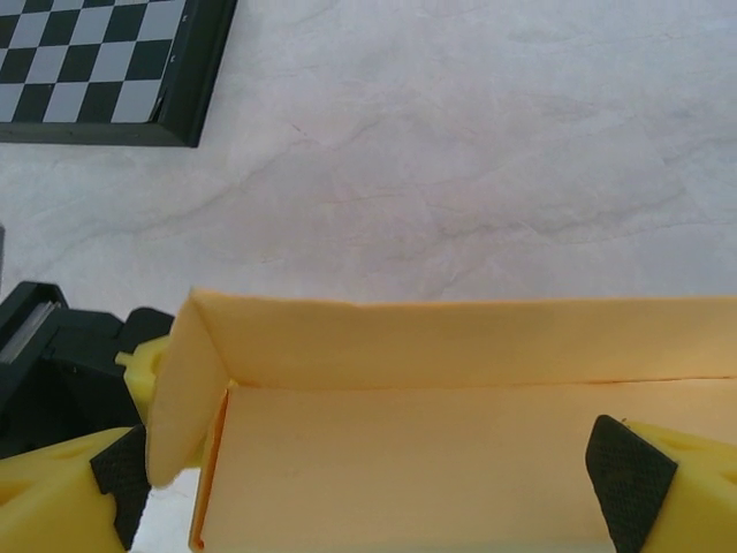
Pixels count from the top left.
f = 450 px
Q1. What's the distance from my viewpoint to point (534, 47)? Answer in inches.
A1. 13.1

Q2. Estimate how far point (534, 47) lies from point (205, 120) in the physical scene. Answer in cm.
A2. 28.0

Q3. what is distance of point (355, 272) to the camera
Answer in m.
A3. 0.330

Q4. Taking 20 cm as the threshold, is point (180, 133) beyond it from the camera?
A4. yes

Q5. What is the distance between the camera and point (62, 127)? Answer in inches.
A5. 15.8

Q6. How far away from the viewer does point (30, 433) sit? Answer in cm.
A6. 11.8

